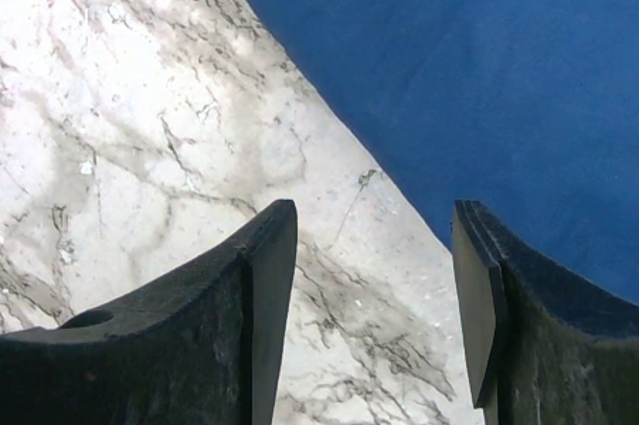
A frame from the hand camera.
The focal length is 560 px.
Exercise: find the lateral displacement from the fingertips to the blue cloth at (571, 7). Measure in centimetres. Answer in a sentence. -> The TCP must translate sideways to align with the blue cloth at (571, 7), by 7.2 centimetres right.
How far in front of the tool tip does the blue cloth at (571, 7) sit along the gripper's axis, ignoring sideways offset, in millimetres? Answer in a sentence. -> Depth-wise, along the approach, the blue cloth at (571, 7) lies in front of the fingers by 88 millimetres.
